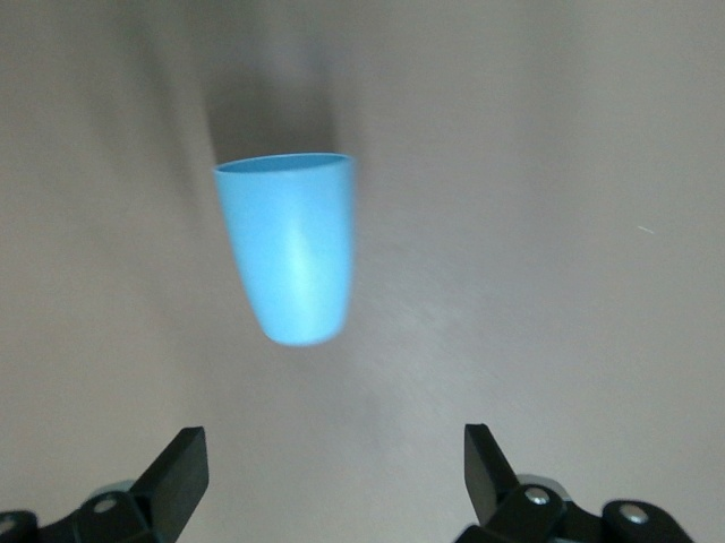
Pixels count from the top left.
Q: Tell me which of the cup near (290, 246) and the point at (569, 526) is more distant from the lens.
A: Farther: the cup near (290, 246)
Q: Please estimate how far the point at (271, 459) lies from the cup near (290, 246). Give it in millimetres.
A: About 208 mm apart.
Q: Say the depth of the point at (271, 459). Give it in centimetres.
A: Roughly 34.5 cm.
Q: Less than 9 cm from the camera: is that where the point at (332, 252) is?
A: No
